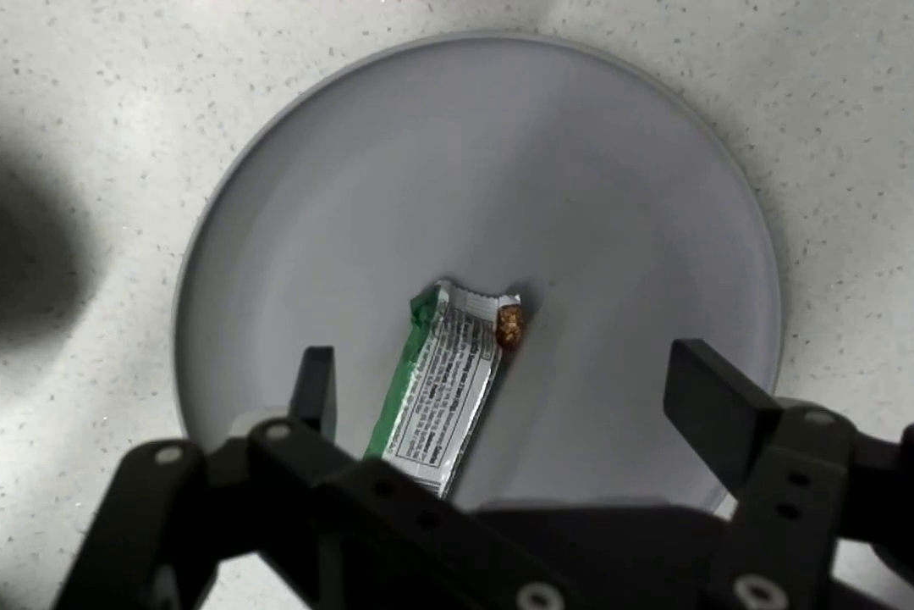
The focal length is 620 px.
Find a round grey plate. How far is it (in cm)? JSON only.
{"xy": [487, 162], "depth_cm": 26.3}
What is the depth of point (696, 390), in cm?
14.4
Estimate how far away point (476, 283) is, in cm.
27.3
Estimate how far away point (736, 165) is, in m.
0.263
